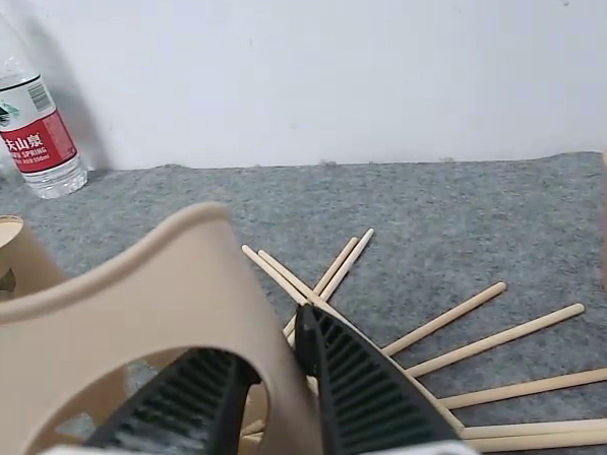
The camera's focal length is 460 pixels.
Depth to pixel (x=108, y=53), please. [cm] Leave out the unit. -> 51.1
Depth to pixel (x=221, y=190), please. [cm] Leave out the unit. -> 51.5
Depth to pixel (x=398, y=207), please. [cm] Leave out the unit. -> 42.7
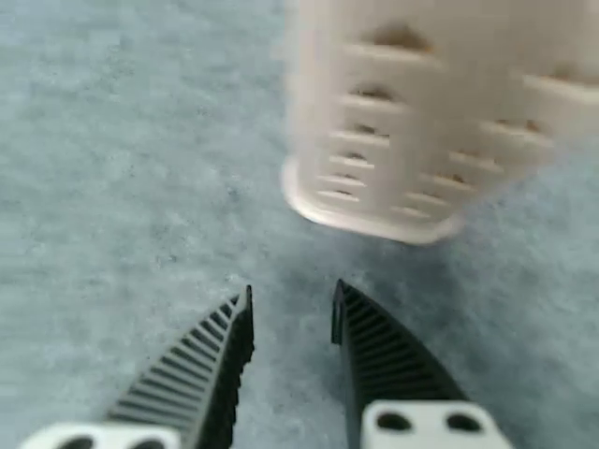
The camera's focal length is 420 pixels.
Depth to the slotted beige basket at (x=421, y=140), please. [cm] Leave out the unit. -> 8.7
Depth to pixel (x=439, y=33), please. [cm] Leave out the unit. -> 6.0
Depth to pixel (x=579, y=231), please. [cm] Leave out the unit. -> 15.3
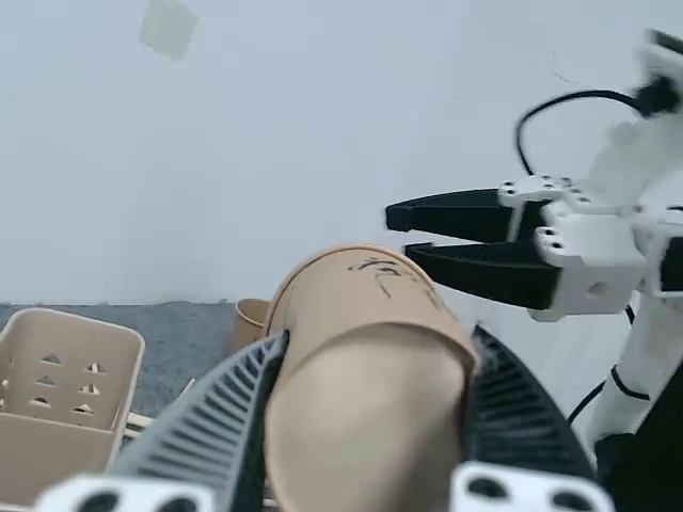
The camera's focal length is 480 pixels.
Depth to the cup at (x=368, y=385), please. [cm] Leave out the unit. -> 9.6
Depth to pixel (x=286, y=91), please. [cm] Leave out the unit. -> 67.3
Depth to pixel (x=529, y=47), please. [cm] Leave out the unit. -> 77.8
